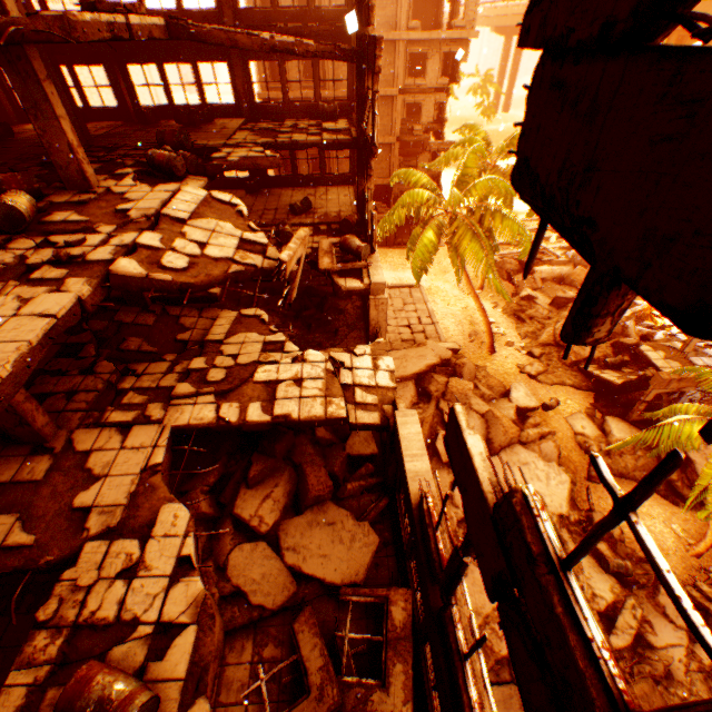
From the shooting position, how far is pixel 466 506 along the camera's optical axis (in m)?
3.38

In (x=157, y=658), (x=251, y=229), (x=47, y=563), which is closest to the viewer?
(x=157, y=658)

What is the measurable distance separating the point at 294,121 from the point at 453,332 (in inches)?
612

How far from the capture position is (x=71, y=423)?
24.0 feet

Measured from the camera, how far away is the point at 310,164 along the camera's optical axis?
2956cm

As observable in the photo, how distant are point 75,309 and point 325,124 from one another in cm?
1348

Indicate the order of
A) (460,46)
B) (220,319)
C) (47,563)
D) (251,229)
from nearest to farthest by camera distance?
(47,563), (251,229), (220,319), (460,46)

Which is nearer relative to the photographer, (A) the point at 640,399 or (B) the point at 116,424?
(B) the point at 116,424

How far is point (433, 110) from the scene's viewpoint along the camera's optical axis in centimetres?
2767

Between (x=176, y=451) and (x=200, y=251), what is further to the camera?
(x=176, y=451)

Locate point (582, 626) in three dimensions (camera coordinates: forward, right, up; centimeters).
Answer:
(185, 118, -141)

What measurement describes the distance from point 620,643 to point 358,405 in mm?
11965

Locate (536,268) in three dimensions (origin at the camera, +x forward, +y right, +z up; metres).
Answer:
(29.34, 14.90, 7.20)

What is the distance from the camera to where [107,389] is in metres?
8.08

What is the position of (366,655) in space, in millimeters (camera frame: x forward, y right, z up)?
(6762, 201, -5695)

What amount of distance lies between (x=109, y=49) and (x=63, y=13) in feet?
40.4

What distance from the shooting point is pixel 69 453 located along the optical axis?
22.3ft

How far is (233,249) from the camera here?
7.10 meters

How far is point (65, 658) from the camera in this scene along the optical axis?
181 inches

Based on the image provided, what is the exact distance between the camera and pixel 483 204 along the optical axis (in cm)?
1783

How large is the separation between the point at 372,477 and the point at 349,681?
3903 mm

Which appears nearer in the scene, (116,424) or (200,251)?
(200,251)

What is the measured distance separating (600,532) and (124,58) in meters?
21.0
